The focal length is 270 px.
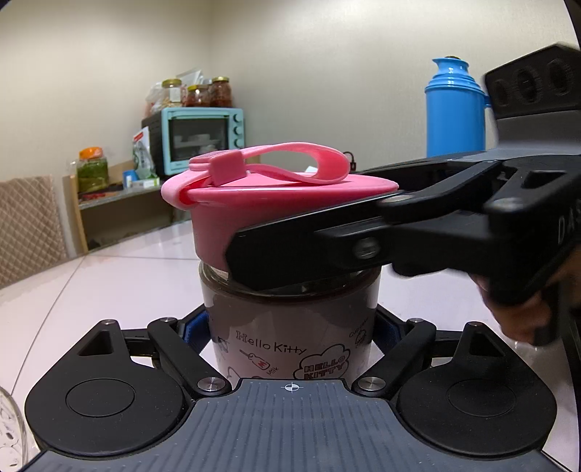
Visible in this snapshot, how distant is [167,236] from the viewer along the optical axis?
1.659ft

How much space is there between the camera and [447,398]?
0.05 meters

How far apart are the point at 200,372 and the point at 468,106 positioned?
0.52 metres

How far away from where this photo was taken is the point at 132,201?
107.4cm

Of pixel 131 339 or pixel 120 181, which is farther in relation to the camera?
pixel 120 181

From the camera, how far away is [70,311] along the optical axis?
240 mm

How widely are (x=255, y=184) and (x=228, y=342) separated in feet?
0.19

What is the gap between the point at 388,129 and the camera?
2.922 ft

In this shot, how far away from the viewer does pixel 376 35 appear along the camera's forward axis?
2.554 feet

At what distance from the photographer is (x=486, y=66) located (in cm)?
59.8

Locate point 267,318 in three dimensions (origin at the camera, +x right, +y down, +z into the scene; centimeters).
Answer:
(-0.7, 2.5, 8.4)

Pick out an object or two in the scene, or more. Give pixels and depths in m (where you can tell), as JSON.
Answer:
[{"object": "pale pink table", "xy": [109, 275], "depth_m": 0.338}, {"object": "cap", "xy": [253, 203], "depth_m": 0.076}, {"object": "blue thermos", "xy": [454, 109], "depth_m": 0.366}, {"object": "teal oven", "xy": [203, 138], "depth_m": 1.144}, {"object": "clear glass", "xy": [9, 428]}, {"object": "glass bottle", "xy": [275, 319]}]

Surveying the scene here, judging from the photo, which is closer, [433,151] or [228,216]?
[228,216]

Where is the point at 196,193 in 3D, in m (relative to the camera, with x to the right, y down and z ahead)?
(-0.027, -0.013, 0.075)

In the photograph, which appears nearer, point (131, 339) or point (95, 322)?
point (131, 339)

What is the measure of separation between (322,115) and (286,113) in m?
0.18

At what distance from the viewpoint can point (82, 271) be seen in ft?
1.14

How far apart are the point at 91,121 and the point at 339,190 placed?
128.8 cm
